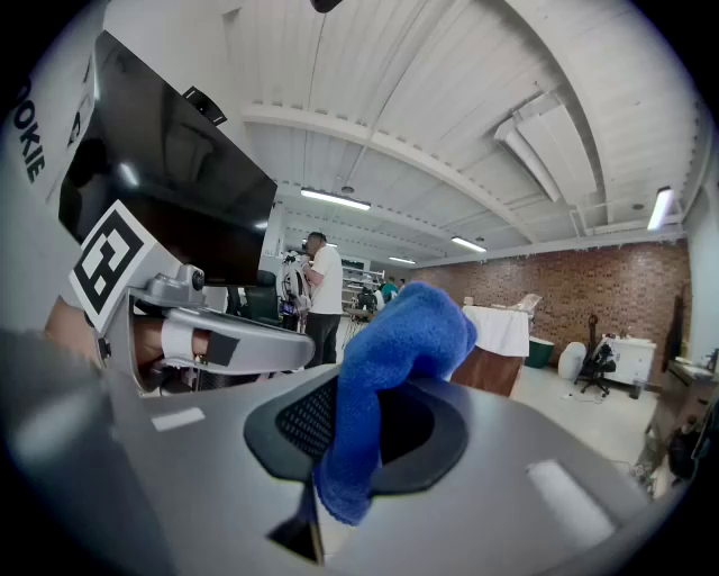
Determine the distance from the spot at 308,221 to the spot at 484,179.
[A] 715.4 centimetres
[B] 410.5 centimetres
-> [B]
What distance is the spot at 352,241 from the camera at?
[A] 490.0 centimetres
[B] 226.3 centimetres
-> [A]
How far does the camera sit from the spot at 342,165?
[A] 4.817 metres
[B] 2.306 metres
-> [B]
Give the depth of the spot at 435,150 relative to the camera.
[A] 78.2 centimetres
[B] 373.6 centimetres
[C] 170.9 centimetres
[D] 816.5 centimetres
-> [C]
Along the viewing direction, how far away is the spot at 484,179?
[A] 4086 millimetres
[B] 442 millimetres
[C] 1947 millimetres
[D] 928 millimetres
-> [C]
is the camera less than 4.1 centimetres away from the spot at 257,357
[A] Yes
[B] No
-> [B]
